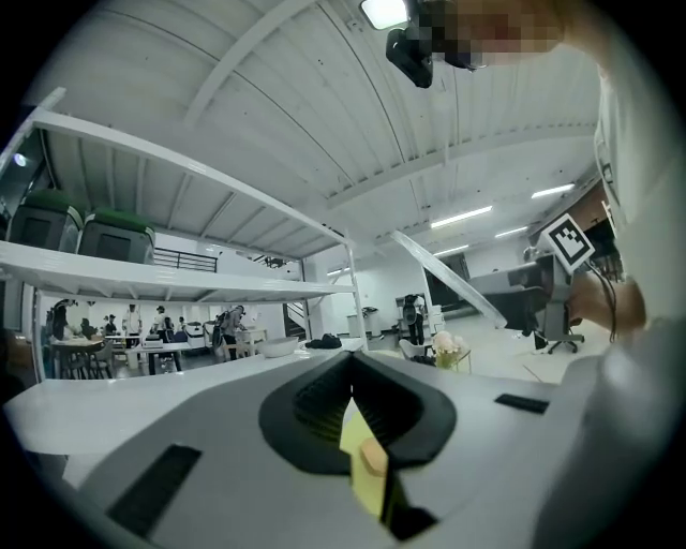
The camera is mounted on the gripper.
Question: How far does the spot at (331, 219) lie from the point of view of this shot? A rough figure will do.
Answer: about 247 centimeters

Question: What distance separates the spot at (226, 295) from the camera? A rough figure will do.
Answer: about 73 centimeters

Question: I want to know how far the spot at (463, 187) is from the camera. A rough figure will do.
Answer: about 224 centimeters

